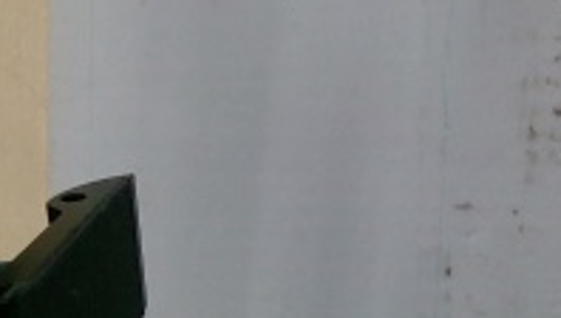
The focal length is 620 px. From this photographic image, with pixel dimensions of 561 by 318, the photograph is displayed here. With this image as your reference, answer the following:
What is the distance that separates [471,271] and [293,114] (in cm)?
11.3

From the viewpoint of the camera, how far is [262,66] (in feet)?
0.997

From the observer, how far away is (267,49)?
0.994 feet

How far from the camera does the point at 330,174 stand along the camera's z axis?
0.298 m

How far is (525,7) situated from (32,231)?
288 mm

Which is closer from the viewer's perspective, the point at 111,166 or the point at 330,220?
the point at 330,220

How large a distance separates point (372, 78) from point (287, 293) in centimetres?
11.3

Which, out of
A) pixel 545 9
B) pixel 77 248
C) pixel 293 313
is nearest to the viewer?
pixel 77 248

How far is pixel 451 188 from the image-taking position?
0.285 meters

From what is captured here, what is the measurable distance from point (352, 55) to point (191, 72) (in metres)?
0.081

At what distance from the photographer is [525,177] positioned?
10.92 inches

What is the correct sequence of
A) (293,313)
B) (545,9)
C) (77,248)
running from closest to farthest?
(77,248), (545,9), (293,313)

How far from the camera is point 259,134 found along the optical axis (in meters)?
0.305

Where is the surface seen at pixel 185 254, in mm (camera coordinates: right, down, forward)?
(-48, 49, 316)

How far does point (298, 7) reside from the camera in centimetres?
29.9

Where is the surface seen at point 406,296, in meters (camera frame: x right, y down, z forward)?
(0.061, 0.066, 0.291)

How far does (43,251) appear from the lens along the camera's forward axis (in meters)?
0.080

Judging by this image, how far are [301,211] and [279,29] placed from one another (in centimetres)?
8.8

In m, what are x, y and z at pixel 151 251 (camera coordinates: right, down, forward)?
(-0.066, 0.048, 0.320)

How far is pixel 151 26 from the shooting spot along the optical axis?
31.6 cm

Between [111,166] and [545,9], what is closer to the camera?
[545,9]

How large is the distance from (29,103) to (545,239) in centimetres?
28.4

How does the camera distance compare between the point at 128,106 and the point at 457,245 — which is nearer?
the point at 457,245
